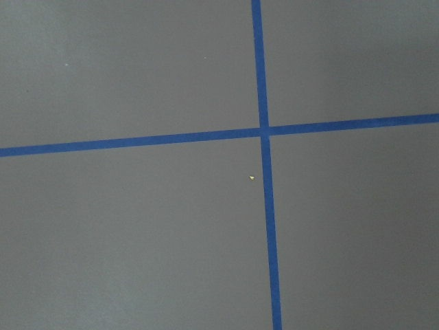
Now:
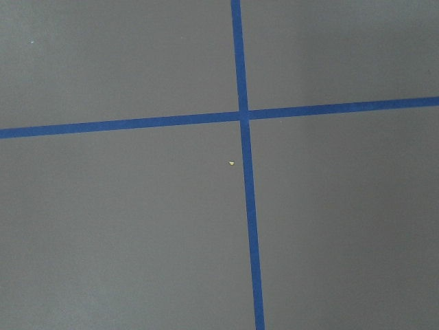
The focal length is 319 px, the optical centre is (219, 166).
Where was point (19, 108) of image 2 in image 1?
[54, 126]
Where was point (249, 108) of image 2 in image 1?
[269, 125]
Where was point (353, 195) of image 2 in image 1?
[374, 211]
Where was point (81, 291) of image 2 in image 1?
[108, 298]
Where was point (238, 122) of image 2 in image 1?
[258, 138]
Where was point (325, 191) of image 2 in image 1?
[345, 206]
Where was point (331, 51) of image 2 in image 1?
[351, 68]
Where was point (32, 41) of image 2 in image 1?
[66, 63]
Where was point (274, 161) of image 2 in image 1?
[294, 177]
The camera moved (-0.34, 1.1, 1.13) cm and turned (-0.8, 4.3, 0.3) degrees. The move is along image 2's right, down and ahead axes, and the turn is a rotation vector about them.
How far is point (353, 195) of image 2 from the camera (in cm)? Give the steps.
Match in image 1: (374, 211)
Lens distortion: small
Without the rotation = (374, 211) rotated by (0.8, -4.3, -0.3) degrees = (345, 204)
Disparity in y = 204 − 195 = 9 px, too small to triangulate
Estimated depth ≈ 34.4 cm
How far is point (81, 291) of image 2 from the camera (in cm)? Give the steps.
Match in image 1: (108, 298)
Lens distortion: small
Without the rotation = (108, 298) rotated by (0.8, -4.3, -0.3) degrees = (82, 297)
Disparity in y = 297 − 291 = 6 px, too small to triangulate
Estimated depth ≈ 34.4 cm
